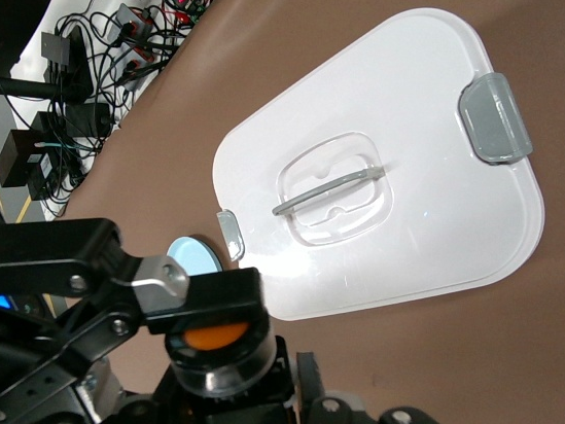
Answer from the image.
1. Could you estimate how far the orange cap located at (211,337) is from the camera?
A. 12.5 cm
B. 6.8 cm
A
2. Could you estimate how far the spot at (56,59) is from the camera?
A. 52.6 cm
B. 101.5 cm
B
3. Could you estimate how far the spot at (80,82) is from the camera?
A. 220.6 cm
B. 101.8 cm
B
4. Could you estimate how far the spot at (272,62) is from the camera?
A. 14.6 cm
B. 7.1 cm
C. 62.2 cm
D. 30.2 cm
C
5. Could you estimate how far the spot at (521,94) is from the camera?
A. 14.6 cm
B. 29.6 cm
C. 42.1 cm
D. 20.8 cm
C
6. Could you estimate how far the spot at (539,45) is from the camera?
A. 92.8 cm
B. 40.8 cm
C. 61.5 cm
B
